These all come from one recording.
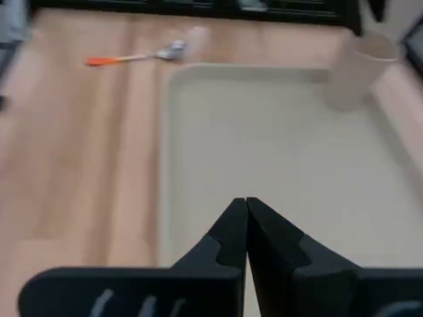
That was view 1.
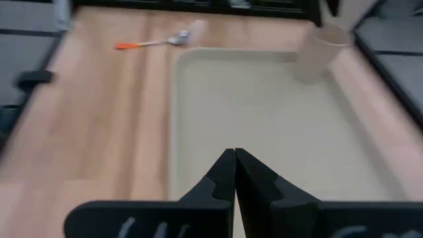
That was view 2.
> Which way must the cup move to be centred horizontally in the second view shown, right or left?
left
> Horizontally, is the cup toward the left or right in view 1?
right
